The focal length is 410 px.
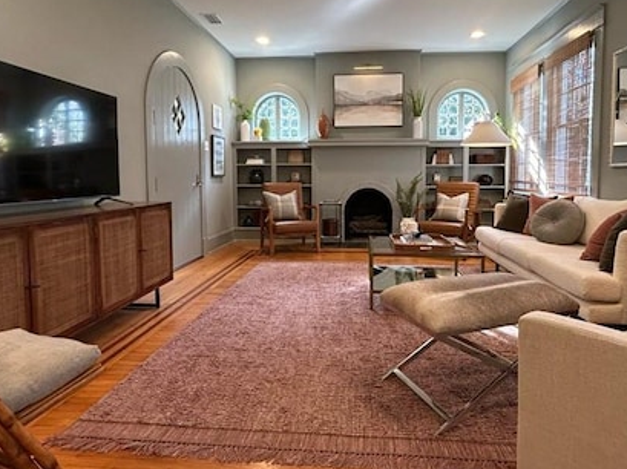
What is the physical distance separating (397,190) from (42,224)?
4.59m

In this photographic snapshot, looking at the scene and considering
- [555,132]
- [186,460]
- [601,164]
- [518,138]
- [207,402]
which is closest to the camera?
[186,460]

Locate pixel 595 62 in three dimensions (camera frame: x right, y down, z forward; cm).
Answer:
(256, -157, 348)

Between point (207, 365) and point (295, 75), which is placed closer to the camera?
point (207, 365)

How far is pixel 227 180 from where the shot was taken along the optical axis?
6121 mm

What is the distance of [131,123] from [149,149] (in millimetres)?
318

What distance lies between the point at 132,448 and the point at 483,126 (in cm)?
447

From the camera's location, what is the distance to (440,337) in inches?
64.8

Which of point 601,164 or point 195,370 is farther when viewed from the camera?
point 601,164

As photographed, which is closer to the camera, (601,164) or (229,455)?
(229,455)

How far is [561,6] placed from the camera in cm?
409

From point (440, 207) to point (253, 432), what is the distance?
162 inches

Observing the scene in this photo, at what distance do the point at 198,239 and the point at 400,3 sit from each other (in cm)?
351

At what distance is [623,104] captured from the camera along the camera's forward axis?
10.2 feet

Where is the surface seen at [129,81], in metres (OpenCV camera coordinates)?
(-1.55, -1.31, 3.49)

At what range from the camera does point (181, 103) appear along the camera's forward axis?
4.44 m

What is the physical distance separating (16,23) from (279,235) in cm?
345

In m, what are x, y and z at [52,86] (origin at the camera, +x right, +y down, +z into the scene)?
(-1.49, -0.86, 2.38)

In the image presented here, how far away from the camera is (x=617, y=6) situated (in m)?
3.14

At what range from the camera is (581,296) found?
223 centimetres

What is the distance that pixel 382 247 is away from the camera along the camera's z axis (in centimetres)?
336

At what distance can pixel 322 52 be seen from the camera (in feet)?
19.4

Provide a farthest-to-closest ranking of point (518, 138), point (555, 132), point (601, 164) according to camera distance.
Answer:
point (518, 138)
point (555, 132)
point (601, 164)
